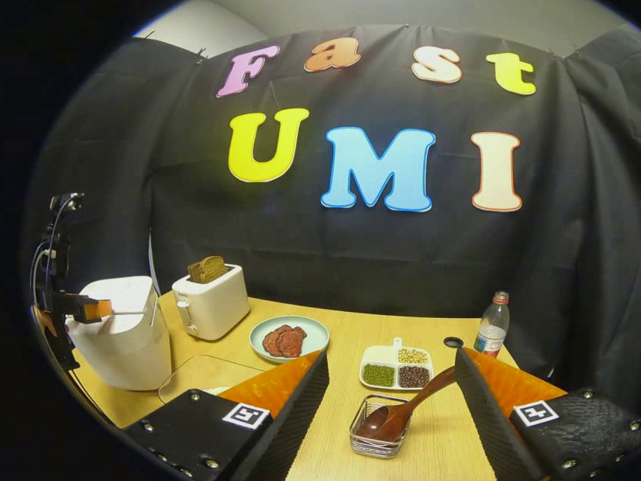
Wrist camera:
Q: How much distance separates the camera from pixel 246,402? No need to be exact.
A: The camera is 8 cm from pixel 246,402.
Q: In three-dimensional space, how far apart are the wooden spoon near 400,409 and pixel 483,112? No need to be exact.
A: The distance is about 94 cm.
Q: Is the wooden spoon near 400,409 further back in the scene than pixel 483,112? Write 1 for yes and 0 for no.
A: 0
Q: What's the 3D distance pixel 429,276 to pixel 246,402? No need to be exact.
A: approx 73 cm
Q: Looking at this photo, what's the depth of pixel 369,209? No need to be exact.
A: It's roughly 75 cm from the lens.
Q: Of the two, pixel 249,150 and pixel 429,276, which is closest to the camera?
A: The closer one is pixel 429,276.
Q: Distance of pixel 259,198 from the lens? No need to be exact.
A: I'd say 85 cm.
